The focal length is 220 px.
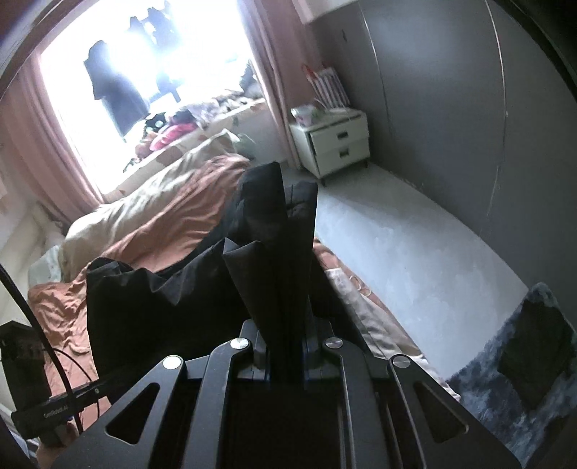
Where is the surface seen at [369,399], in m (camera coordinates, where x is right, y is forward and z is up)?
(0.025, 0.051, -0.045)

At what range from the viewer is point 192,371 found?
0.220ft

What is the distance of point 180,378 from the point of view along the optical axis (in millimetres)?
60

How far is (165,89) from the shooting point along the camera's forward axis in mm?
1415

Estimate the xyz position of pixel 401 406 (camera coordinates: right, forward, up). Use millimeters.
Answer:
(36, 49, -50)

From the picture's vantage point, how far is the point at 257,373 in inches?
2.81

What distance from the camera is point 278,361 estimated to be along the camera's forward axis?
82 millimetres

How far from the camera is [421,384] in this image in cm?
5.4

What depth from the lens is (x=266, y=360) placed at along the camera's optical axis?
0.077 m

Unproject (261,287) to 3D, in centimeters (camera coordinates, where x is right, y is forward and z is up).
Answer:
(-1.0, 9.2, -1.8)

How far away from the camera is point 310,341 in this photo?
0.084 metres

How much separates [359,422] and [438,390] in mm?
30

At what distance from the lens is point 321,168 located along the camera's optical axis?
4.674 ft
